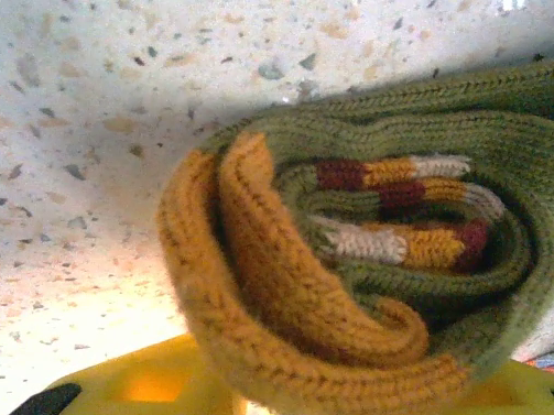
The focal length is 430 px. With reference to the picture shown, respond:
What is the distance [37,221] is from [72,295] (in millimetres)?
24

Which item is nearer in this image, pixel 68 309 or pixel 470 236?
pixel 470 236

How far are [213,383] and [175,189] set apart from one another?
30 mm

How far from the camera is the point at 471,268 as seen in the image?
0.074 metres

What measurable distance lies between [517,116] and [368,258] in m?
0.037

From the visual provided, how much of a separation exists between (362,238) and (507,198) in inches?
1.18

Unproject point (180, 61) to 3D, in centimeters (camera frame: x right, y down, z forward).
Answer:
(-1.4, -2.2, 6.3)

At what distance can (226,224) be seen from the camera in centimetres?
6.6

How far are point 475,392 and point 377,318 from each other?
23 millimetres

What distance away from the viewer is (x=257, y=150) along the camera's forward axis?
67mm

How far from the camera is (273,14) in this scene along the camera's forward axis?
61mm

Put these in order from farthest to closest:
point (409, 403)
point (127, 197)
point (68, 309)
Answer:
point (68, 309) → point (127, 197) → point (409, 403)

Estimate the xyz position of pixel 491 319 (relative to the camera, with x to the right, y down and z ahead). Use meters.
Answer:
(0.034, 0.018, 0.065)

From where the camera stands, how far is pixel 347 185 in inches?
2.94

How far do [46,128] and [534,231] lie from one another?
0.081 m

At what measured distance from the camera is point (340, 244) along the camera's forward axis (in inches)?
2.72

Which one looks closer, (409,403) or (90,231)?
(409,403)

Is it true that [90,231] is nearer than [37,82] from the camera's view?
No

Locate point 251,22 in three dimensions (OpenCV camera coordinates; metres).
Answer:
(-0.004, -0.027, 0.061)

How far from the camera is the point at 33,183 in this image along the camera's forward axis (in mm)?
74

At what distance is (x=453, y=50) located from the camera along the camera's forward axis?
0.230ft

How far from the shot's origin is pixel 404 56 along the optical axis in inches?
2.74

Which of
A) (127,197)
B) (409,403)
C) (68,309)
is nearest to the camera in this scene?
(409,403)
